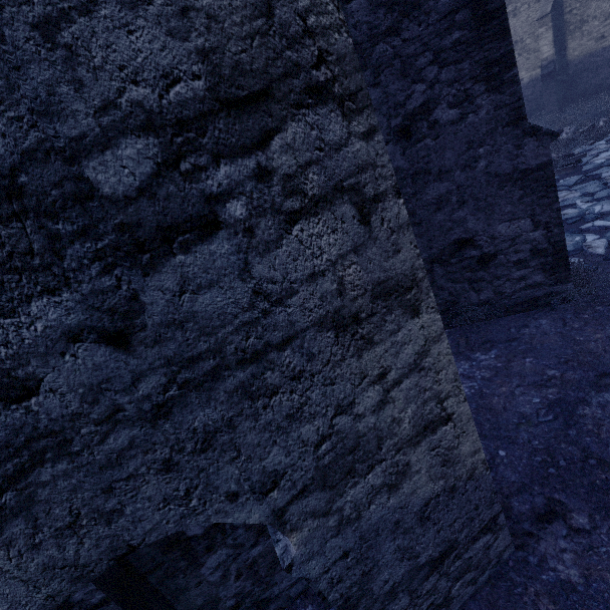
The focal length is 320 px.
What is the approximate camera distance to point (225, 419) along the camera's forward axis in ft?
4.09

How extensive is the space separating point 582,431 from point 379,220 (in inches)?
119

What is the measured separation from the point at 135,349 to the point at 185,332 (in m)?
0.16

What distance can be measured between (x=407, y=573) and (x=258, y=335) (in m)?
1.79

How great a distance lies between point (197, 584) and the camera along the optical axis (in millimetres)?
2202

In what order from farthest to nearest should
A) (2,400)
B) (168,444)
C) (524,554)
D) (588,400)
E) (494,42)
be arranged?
(494,42)
(588,400)
(524,554)
(168,444)
(2,400)

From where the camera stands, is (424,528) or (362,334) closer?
(362,334)

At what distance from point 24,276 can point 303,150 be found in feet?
3.18

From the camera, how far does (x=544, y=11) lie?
16.3 metres

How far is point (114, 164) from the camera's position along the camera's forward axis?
95cm

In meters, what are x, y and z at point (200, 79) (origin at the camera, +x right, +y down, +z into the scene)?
(-0.33, -0.70, 1.00)

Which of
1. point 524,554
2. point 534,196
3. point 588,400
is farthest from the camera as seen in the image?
point 534,196

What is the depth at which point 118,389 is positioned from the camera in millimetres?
1072

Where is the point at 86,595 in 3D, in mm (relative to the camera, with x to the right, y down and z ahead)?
(-1170, 1556, 1688)

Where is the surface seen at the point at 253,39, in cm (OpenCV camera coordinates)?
(-17, -86, 104)

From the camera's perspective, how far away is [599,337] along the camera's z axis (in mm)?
3692

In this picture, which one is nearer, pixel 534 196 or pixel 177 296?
pixel 177 296

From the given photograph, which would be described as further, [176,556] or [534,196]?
[534,196]

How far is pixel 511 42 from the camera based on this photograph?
11.0ft

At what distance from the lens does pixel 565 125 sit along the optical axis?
1304 centimetres

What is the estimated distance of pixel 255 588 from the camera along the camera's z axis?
2412mm

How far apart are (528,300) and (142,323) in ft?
16.4

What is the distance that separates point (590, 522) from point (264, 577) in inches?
95.0
